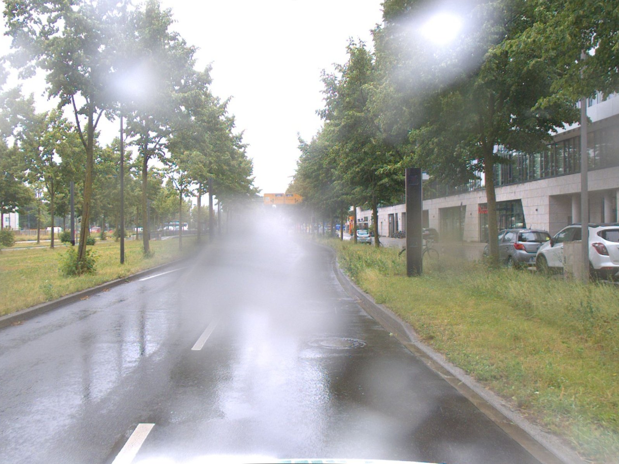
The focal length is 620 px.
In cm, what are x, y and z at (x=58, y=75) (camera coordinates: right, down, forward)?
(-621, -368, 1526)

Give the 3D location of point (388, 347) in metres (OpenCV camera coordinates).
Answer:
(1.03, 1.42, 8.14)

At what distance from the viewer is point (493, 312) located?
9.68 metres

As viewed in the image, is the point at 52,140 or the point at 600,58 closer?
the point at 600,58

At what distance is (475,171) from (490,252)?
4150mm

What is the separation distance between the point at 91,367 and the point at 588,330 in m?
6.19

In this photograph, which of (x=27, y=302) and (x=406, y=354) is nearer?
(x=406, y=354)

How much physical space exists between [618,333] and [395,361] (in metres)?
2.65

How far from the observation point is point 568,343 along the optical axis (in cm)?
739

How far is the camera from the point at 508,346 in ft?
25.2

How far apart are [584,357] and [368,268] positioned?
37.5 ft

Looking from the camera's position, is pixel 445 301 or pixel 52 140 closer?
pixel 445 301

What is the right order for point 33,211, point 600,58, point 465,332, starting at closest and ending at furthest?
1. point 465,332
2. point 600,58
3. point 33,211

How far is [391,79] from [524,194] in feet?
118

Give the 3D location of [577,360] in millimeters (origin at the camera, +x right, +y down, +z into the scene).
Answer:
(2833, 1298, 6698)

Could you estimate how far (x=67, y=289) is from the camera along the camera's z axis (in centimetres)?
1281

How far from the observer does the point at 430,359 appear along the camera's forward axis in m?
8.61

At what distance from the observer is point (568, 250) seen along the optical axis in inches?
633

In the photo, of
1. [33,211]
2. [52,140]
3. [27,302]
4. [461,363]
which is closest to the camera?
[461,363]

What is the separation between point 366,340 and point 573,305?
3.17 m

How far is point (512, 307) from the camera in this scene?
10399 mm

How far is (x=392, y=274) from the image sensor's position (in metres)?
17.0

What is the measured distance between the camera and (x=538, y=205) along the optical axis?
46.1 metres
